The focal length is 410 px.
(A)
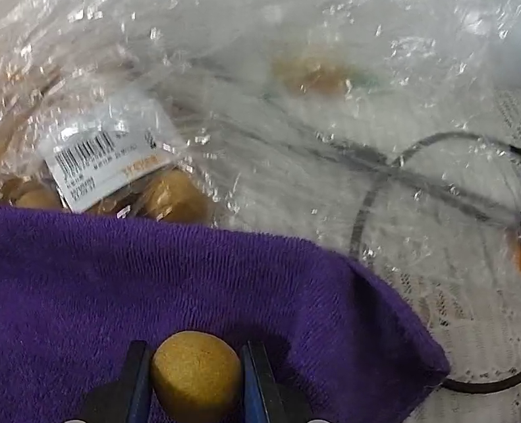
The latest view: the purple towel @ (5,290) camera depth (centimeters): 13.9
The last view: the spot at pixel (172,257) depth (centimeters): 12.5
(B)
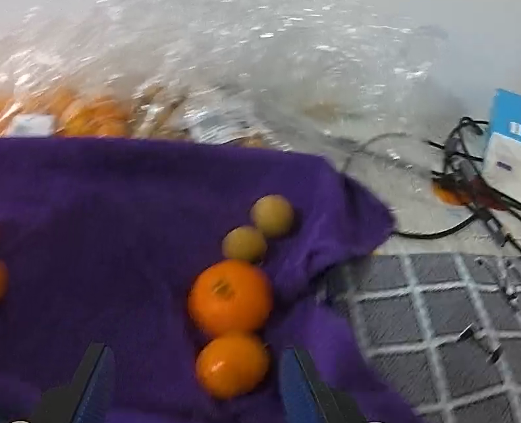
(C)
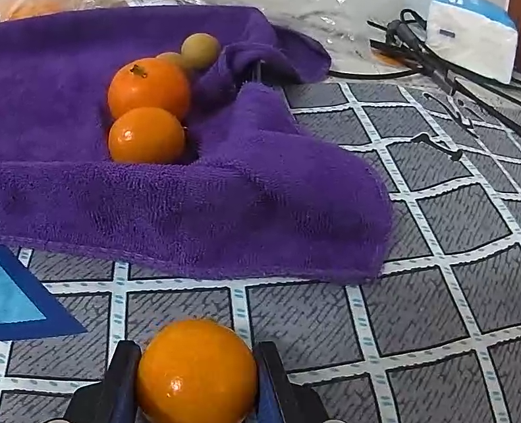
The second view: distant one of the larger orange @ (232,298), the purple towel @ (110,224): purple towel
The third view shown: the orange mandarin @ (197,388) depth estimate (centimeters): 9.2
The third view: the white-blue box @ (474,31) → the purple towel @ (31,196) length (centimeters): 36.4
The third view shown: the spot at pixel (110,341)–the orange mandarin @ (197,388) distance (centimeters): 4.6
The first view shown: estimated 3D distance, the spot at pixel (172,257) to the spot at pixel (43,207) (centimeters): 6.1
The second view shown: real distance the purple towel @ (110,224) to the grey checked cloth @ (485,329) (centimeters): 26.0
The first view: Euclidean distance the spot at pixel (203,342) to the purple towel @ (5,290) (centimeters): 9.4
